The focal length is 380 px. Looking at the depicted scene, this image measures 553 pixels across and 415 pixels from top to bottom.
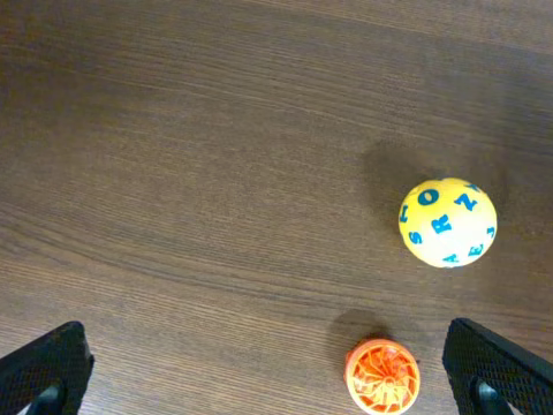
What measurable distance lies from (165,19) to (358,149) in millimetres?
224

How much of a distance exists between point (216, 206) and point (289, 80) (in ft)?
0.442

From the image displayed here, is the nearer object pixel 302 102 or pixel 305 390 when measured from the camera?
pixel 305 390

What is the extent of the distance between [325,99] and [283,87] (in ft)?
0.130

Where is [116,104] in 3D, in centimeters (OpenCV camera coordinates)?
(-14.6, -9.4, 33.9)

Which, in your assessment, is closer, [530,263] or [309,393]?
[309,393]

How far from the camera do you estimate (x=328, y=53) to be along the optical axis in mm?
349

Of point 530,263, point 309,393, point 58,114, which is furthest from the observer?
point 58,114

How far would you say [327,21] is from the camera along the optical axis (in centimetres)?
35.6

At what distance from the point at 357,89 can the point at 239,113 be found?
4.33 inches

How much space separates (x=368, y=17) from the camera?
14.02 inches

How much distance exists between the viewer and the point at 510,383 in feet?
0.236

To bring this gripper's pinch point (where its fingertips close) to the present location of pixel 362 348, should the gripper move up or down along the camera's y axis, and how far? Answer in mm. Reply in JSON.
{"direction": "down", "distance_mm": 70}

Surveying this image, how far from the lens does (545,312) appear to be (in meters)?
0.300

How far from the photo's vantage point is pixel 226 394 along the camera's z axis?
288mm

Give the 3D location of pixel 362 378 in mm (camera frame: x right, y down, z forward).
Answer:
(61, 122, 266)

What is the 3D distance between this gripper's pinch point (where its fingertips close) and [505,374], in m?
0.052

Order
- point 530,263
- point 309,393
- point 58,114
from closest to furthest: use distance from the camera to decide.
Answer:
point 309,393
point 530,263
point 58,114

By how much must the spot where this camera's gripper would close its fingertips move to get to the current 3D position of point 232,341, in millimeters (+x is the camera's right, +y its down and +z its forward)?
(-33, 73, 201)

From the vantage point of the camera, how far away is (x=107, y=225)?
1.035ft

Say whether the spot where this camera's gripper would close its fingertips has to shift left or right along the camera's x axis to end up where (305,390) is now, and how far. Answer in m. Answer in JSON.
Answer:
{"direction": "right", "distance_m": 0.025}

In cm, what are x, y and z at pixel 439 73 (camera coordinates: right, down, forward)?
(14.9, -12.3, 34.4)

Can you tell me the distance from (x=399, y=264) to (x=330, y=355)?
92mm

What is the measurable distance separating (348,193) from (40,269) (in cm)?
26.7

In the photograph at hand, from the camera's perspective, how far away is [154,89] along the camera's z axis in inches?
13.45

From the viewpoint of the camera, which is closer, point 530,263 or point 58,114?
point 530,263

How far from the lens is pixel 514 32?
0.352 metres
